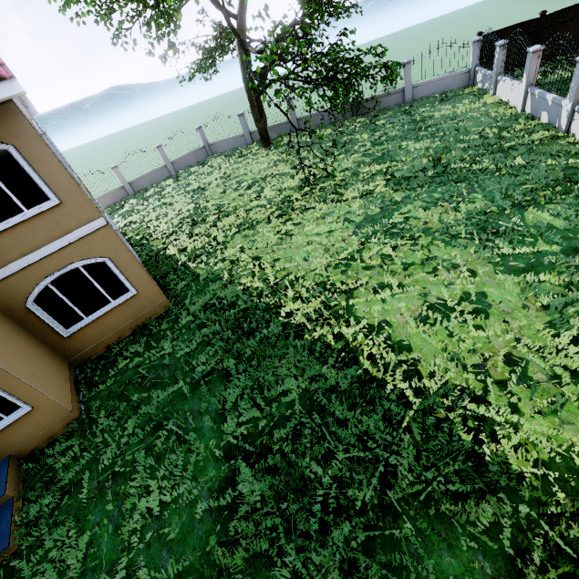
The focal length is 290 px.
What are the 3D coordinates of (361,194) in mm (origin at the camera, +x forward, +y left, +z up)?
(11720, -2892, 3808)

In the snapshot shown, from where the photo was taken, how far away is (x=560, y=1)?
3187cm

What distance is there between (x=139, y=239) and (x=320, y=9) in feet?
62.7

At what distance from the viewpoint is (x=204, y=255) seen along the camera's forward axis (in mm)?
11747

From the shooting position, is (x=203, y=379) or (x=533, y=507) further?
(x=203, y=379)

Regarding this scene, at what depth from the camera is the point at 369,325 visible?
7029mm

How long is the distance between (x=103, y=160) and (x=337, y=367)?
52.0m

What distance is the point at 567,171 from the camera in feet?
29.4

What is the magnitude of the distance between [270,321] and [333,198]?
675 cm

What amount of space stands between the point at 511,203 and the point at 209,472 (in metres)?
10.4

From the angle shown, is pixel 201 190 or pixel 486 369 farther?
pixel 201 190

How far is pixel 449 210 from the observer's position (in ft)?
30.2

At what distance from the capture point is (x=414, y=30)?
52.0 m

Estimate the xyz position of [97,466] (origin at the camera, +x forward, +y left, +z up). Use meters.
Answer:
(6.18, 4.08, -3.75)

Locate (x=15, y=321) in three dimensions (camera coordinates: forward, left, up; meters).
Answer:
(7.39, 6.96, -0.81)

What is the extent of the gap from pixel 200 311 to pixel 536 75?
16.2 m

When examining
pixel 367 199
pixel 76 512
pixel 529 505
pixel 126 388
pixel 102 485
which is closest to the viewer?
pixel 529 505

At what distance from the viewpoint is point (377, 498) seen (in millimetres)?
4587

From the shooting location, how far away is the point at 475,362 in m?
5.50

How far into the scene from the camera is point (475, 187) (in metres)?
9.63

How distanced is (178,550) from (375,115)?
23260 millimetres

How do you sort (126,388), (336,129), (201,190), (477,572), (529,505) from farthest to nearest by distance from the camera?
(336,129) → (201,190) → (126,388) → (529,505) → (477,572)

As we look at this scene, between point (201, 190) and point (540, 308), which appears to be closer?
point (540, 308)
